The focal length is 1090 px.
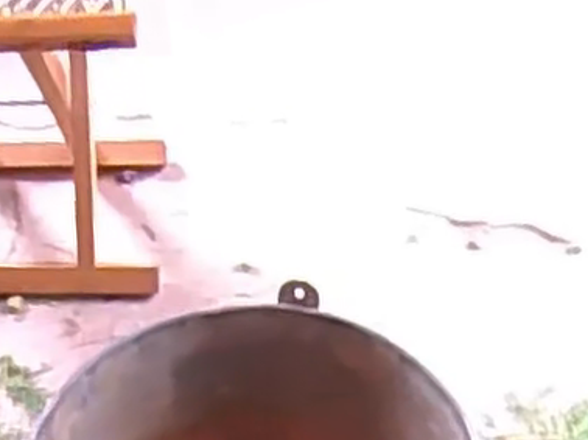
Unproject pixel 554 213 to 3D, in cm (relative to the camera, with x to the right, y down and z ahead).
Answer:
(30.7, -0.5, 134.0)

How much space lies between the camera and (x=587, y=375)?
1098 millimetres

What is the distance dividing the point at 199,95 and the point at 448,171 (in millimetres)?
355

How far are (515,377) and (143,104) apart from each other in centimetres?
62.5

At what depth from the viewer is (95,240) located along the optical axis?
116.9 cm

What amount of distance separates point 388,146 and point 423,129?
0.169 ft

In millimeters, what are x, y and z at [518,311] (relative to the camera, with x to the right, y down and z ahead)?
(236, 98, 1180)

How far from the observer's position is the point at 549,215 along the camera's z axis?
133.9 centimetres

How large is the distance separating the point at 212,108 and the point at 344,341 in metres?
0.76

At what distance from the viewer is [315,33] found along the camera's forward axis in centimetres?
176.2

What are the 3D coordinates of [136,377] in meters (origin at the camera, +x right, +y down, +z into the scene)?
(-0.115, 0.114, 0.781)

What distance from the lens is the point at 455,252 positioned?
1.24 metres

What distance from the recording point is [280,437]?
33.64 inches

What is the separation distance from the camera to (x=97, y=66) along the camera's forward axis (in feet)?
4.84

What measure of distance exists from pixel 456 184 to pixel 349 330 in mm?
668

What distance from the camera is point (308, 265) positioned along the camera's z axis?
3.999 ft

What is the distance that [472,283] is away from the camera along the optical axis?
1.20 metres

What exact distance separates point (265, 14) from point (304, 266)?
2.089 ft
